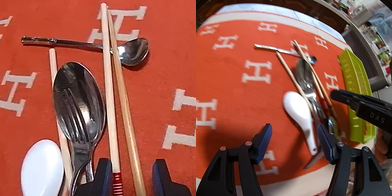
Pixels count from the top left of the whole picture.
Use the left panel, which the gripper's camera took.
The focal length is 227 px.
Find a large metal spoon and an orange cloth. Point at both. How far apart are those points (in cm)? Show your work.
Large metal spoon: at (79, 95), depth ≈ 16.1 cm
Orange cloth: at (195, 32), depth ≈ 17.5 cm
Offset across the image ≈ 10.5 cm
Depth offset = 17.5 - 16.1 = 1.4 cm
Total distance = √(offset across the image² + depth offset²) = √(10.5² + 1.4²) = 10.6 cm
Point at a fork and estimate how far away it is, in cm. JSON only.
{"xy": [80, 146], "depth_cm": 15.8}
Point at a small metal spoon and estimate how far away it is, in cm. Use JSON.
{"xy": [134, 50], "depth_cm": 17.3}
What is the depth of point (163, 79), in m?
0.169
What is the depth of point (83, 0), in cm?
21.6
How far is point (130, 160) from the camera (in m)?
0.153
